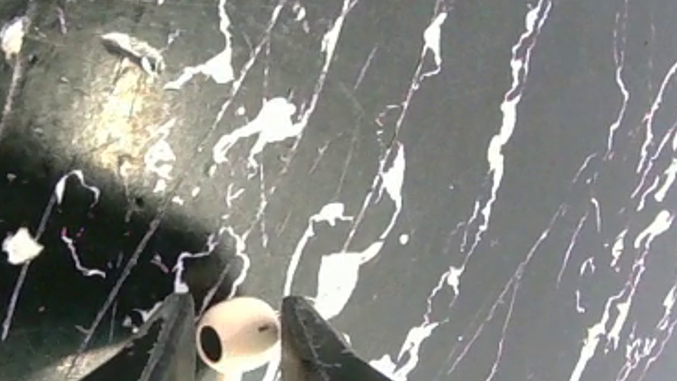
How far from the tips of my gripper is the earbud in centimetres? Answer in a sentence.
The earbud is located 0.6 centimetres from the end effector's fingertips.
